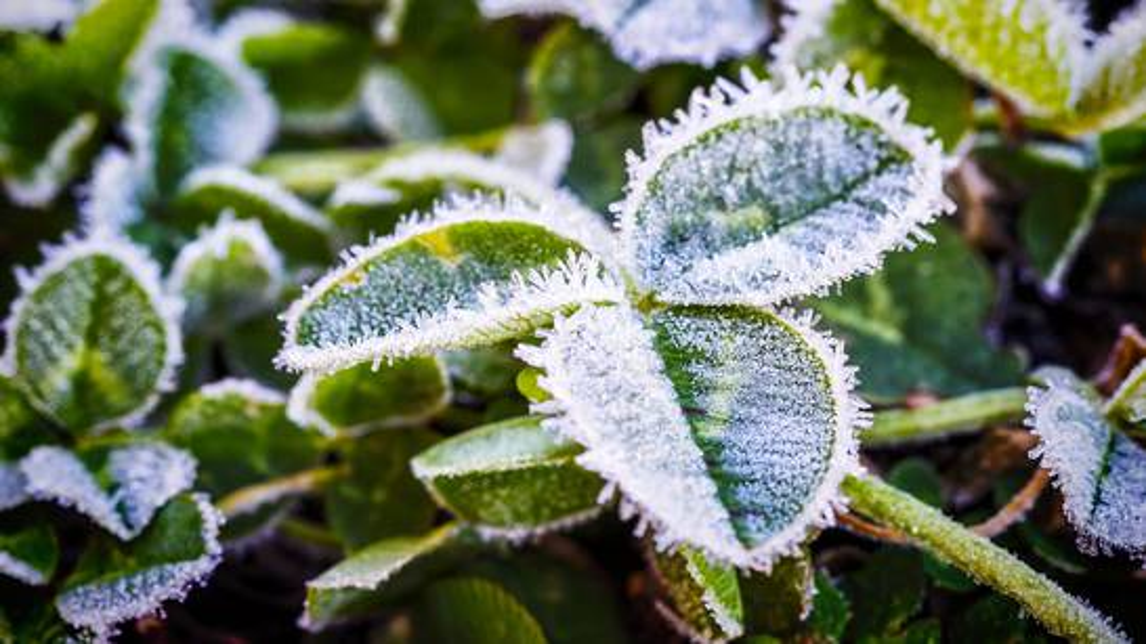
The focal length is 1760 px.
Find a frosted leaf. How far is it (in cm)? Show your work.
Pixel: (446, 286)
Edges: (286, 332), (580, 248)
Apparent span = √((580 − 286)² + (332 − 248)²) = 306 px
True span ≈ 1.6 cm
Distance from the camera = focal length × true span ÷ apparent span = 1760 × 1.6 ÷ 306 = 9.2 cm
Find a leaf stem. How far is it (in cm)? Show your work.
Pixel: (945, 418)
Edges: (861, 437), (1025, 399)
Apparent span = √((1025 − 861)² + (437 − 399)²) = 168 px
True span ≈ 1.0 cm
Distance from the camera = focal length × true span ÷ apparent span = 1760 × 1.0 ÷ 168 = 10.5 cm
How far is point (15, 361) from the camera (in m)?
0.106
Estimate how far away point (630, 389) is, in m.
0.087
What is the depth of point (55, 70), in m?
0.119
